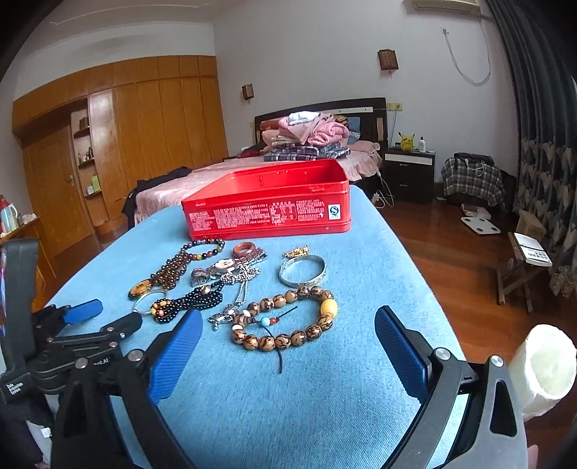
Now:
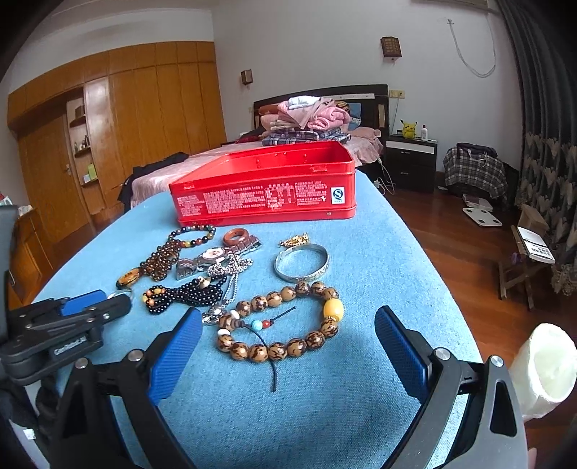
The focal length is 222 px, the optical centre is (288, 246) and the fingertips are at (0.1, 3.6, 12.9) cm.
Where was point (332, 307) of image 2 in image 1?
[327, 306]
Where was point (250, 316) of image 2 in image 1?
[259, 315]
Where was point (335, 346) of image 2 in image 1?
[331, 336]
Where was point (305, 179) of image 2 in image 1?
[305, 198]
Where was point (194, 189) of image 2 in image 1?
[204, 206]
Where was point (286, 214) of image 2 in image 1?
[289, 229]
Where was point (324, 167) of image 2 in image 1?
[321, 187]
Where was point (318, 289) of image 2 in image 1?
[316, 292]
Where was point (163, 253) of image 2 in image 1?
[171, 266]
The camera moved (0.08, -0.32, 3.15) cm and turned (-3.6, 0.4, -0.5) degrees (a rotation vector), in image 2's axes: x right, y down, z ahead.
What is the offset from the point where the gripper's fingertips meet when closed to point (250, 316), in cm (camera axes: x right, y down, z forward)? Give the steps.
Match in image 1: (259, 315)
Lens distortion: small
With the camera's turn undone = (259, 315) rotated by (3.6, -0.4, 0.5) degrees = (257, 300)
Shift in y = 300 - 316 = -16 px
Pixels from centre = 300 - 246 = 54 px
Depth = (focal length · move down - pixels from centre · move ahead) / shift = (222 · (-0.32) - 54 · 3.15) / (-16) = (-71.04 - 170.1) / (-16) = -241.14 / (-16) = 15.1 cm
Right of the camera ≈ -2.7 cm
Down from the camera ≈ 5.0 cm
From the fingertips = (right, down, depth) - fingertips = (-2.7, 5.0, 15.1) - (0.1, 3.6, 12.9) = (-2.8, 1.4, 2.2) cm
Between the fingers? no
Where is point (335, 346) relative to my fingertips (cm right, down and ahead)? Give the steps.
Match in image 1: (331, 336)
Lens distortion: small
With the camera's turn undone = (331, 336) rotated by (3.6, -0.4, 0.5) degrees = (328, 320)
Shift in y = 320 - 346 = -26 px
Pixels from centre = 320 - 246 = 74 px
Depth = (focal length · move down - pixels from centre · move ahead) / shift = (222 · (-0.32) - 74 · 3.15) / (-26) = (-71.04 - 233.1) / (-26) = -304.14 / (-26) = 11.7 cm
Right of the camera ≈ 2.7 cm
Down from the camera ≈ 5.8 cm
From the fingertips = (right, down, depth) - fingertips = (2.7, 5.8, 11.7) - (0.1, 3.6, 12.9) = (2.6, 2.2, -1.2) cm
Between the fingers? maybe
